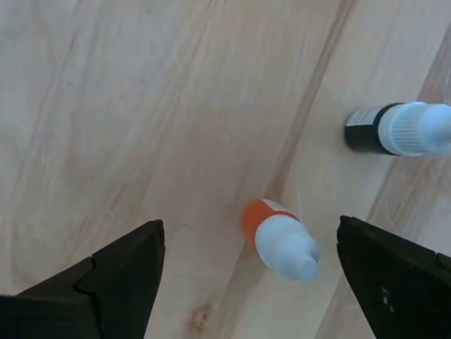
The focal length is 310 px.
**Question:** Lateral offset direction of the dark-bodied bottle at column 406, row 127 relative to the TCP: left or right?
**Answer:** right

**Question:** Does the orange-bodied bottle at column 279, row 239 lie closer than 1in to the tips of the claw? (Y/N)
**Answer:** Y

